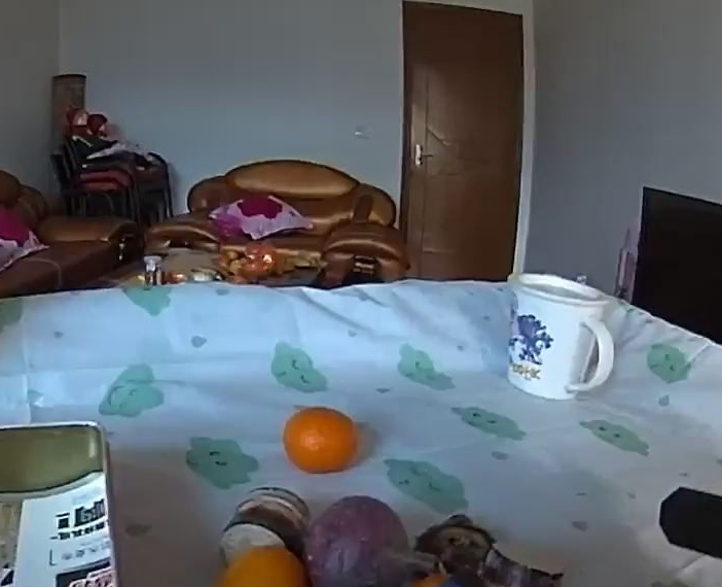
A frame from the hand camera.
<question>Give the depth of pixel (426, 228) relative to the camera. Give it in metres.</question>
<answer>Around 4.612 metres.</answer>
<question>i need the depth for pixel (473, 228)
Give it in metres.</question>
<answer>4.624 metres or so.</answer>
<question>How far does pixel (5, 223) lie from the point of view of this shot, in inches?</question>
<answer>About 111.8 inches.</answer>
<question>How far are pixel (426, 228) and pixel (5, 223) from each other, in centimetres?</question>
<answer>roughly 287.8 centimetres</answer>
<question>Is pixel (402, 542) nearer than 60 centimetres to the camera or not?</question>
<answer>yes</answer>
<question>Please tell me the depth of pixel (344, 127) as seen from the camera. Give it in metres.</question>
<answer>Close to 4.446 metres.</answer>
